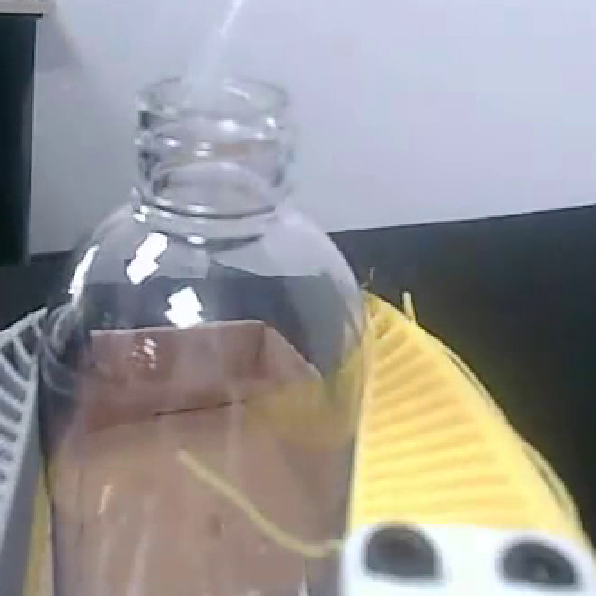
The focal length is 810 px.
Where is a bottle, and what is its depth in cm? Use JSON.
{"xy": [203, 341], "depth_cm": 10.0}
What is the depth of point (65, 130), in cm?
157.8
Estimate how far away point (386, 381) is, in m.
0.110
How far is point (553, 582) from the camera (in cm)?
7.6
